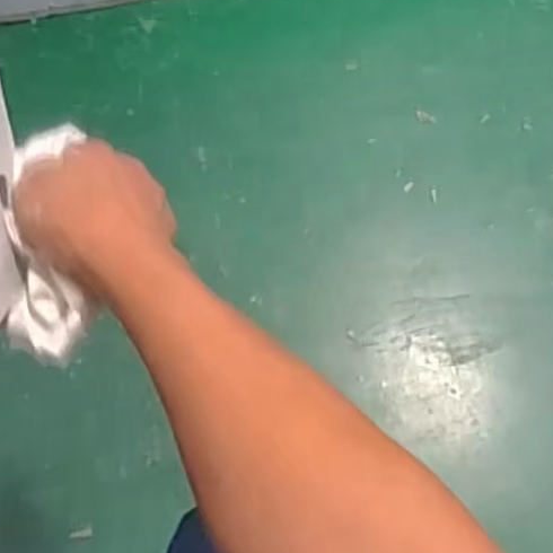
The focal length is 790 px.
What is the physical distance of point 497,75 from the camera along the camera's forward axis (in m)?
1.239

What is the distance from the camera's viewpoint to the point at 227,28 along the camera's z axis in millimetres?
1314

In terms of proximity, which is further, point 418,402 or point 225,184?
point 225,184

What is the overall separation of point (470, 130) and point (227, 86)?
401mm

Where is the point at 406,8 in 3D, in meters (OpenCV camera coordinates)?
(0.228, -0.469, 1.317)

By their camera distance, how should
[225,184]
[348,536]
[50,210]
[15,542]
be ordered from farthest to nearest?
[225,184], [15,542], [50,210], [348,536]

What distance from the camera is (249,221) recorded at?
115.3 cm

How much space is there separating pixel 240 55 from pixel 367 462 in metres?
1.098

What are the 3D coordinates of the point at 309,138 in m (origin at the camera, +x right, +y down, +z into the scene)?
(0.053, -0.219, 1.226)

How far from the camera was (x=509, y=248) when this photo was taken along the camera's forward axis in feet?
3.667

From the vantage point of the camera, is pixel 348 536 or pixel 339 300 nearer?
pixel 348 536

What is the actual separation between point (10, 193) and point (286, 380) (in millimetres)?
216

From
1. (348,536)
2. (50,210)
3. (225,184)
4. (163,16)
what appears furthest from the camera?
(163,16)

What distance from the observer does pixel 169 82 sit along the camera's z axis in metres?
1.272

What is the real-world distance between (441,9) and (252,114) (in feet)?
1.284

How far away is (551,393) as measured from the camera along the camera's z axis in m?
1.054

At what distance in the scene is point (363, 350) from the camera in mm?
1083

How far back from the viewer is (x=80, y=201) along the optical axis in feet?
1.350

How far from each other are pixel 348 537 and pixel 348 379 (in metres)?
0.795

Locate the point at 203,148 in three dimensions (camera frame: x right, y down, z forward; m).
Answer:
(-0.112, -0.199, 1.211)

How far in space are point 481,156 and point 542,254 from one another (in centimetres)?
18.2

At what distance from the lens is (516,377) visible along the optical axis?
1.070m

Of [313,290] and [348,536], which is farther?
[313,290]
